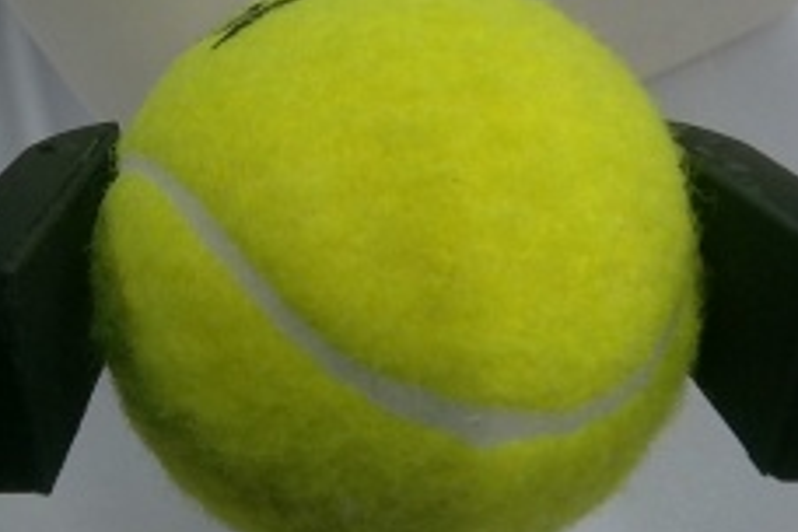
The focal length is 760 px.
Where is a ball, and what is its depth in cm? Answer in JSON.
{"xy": [393, 236], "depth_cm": 6.6}
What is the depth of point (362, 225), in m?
0.067
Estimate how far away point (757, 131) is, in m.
0.258
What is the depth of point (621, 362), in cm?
7.0
